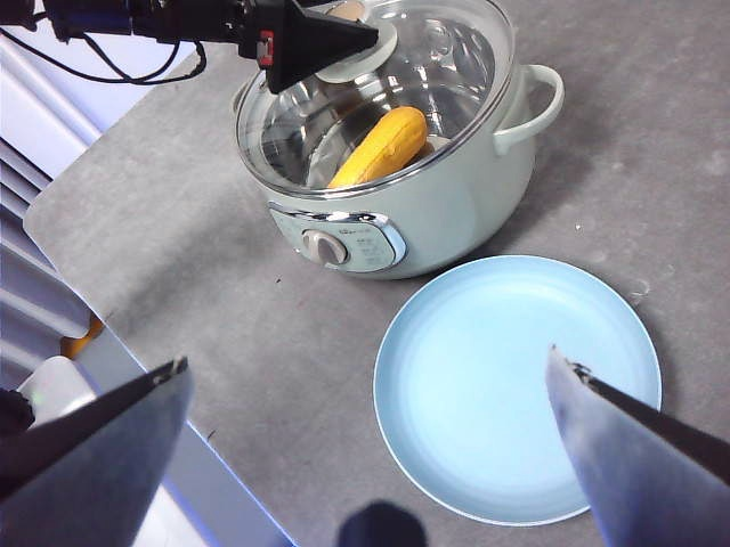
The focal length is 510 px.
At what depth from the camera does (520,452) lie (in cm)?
35.5

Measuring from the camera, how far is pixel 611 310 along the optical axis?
37.4cm

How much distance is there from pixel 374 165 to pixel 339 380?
0.19 m

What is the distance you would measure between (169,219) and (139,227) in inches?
1.70

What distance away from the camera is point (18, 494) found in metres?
0.07

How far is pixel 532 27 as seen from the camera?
1.949 ft

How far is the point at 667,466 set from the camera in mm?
89

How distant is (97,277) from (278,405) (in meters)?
0.32

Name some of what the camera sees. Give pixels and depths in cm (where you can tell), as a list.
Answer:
- steamer (440,205): 37.9 cm
- corn (381,146): 45.2 cm
- glass lid (376,97)

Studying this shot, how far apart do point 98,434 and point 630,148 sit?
0.48m

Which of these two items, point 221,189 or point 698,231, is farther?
point 221,189

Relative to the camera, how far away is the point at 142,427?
103mm

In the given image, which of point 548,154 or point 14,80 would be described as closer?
point 548,154

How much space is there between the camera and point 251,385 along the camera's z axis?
0.47 m

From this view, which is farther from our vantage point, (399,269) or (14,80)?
(14,80)

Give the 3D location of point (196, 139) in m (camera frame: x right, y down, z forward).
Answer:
(-0.243, -0.182, 0.707)

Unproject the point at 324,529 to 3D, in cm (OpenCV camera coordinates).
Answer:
(-3.6, 18.9, 37.8)

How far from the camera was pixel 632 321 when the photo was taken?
361 millimetres
